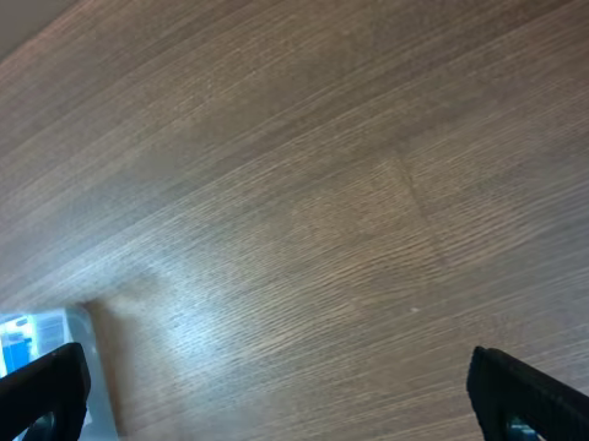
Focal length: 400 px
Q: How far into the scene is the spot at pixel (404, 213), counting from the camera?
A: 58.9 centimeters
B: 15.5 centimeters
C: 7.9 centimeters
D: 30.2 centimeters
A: D
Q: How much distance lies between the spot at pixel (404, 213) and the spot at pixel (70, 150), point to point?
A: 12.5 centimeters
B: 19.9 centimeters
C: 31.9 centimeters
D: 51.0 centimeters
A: C
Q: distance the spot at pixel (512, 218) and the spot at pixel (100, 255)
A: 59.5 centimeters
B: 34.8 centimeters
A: B
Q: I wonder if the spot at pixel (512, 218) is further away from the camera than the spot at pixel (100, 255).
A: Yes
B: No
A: B
